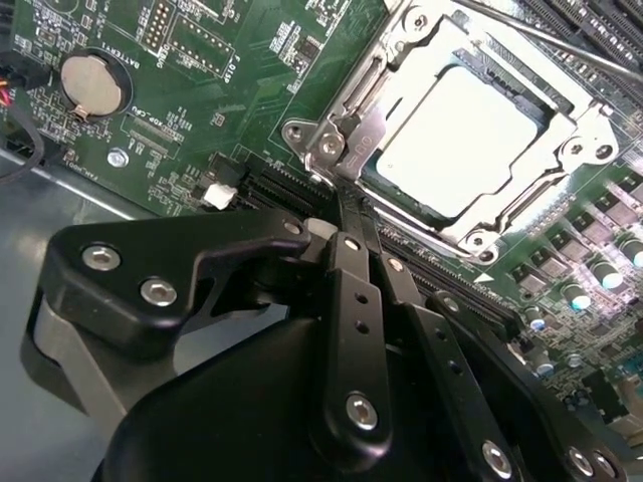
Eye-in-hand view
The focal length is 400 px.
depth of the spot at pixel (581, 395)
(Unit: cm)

~20.9 cm

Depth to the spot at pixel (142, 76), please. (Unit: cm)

~13.5 cm

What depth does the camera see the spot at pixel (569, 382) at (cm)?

~20.8 cm

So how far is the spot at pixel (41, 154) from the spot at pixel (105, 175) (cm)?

~2.3 cm

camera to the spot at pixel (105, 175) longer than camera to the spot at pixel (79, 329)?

yep

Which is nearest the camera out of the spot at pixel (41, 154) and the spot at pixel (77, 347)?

the spot at pixel (77, 347)

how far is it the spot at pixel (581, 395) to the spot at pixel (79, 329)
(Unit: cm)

~23.8 cm

